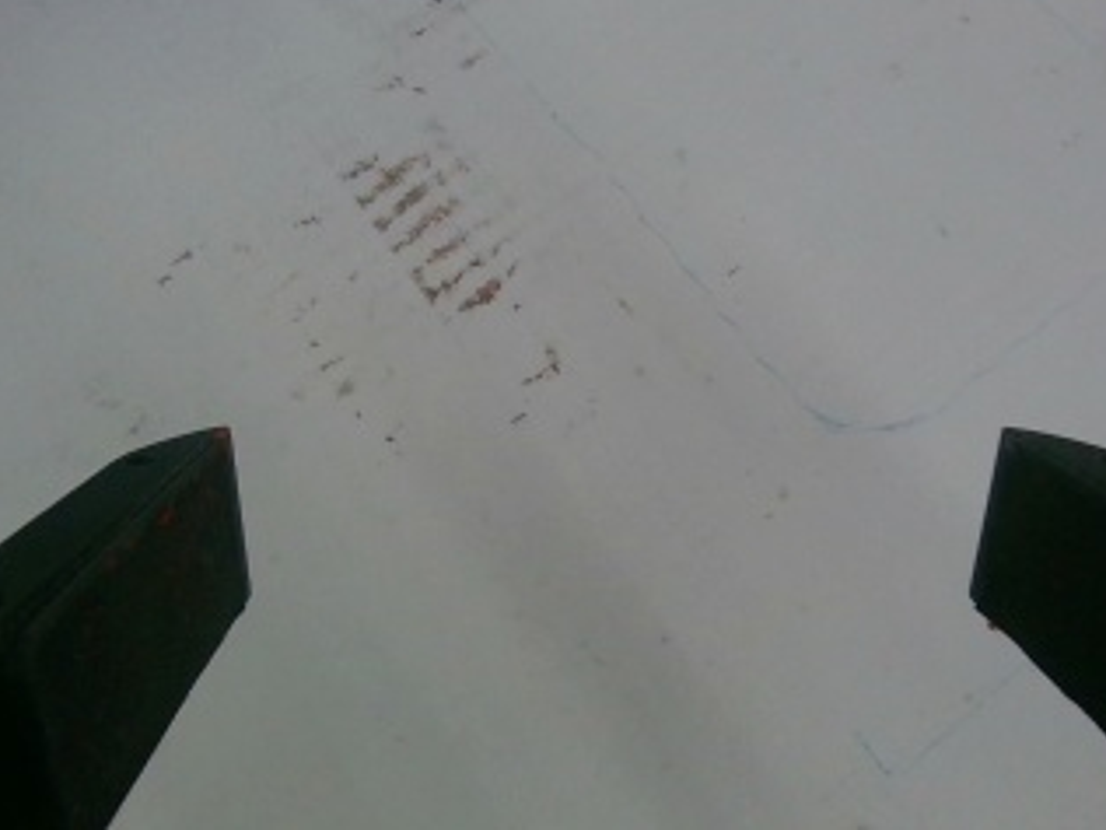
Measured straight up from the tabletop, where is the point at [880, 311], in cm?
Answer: 0.0
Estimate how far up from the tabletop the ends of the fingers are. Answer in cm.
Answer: 12.6
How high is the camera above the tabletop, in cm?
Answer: 23.6
